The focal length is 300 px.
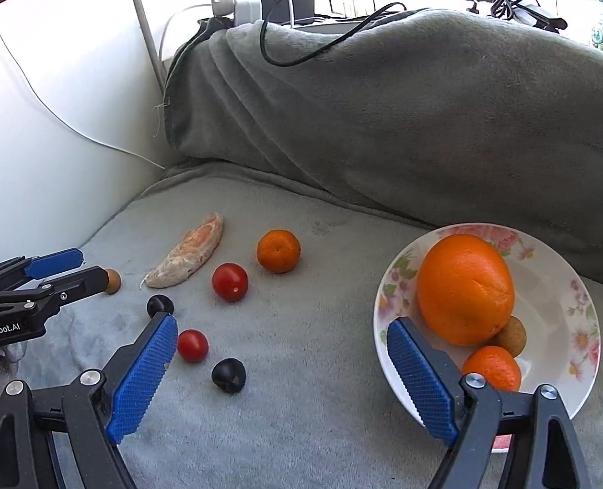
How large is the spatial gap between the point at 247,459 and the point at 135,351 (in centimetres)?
11.6

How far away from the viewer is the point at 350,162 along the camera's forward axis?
11.10 inches

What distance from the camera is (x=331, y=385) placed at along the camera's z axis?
0.575 feet

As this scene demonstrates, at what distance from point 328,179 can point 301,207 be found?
1.68 inches

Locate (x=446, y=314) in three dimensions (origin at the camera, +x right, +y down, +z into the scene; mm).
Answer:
(85, 41, 153)

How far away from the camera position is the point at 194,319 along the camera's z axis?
0.756ft

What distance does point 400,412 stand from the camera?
0.502ft

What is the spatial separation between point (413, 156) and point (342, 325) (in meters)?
0.147

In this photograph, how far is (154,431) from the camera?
155 millimetres

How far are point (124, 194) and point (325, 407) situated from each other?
408 mm

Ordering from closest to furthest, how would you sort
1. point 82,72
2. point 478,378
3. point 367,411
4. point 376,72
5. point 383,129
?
point 478,378, point 367,411, point 376,72, point 383,129, point 82,72

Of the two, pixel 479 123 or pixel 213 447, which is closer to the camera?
pixel 213 447

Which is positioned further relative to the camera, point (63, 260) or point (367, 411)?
point (63, 260)

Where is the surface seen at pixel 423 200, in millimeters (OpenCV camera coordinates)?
(113, -40, 256)

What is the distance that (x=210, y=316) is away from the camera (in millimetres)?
231

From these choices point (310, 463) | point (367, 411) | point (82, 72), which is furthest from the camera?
point (82, 72)

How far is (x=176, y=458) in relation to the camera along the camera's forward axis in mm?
140

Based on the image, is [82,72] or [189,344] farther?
[82,72]

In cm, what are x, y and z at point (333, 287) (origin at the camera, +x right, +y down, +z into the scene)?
(2.6, 3.5, 23.6)

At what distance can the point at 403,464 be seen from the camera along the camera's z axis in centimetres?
12.7

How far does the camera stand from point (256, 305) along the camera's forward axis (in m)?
0.233

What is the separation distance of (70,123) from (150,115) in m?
0.136

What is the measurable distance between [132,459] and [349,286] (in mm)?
213
